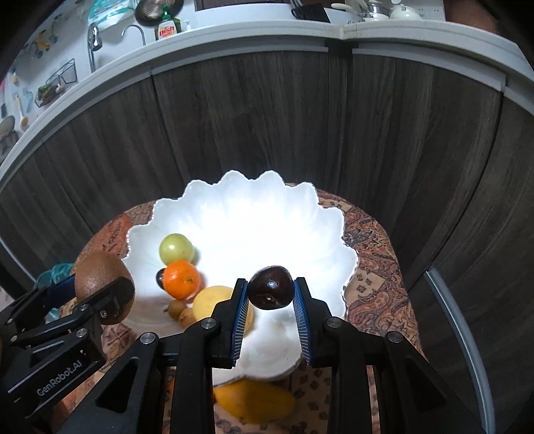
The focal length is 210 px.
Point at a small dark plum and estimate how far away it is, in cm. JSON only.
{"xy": [269, 289], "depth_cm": 10.9}
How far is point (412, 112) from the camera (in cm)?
23.5
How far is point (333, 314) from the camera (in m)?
0.16
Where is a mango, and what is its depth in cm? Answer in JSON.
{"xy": [258, 403], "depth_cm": 13.0}
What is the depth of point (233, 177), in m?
0.31
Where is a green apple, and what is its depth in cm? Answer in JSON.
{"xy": [175, 247], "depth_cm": 23.9}
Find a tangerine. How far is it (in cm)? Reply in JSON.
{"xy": [180, 274], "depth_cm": 21.1}
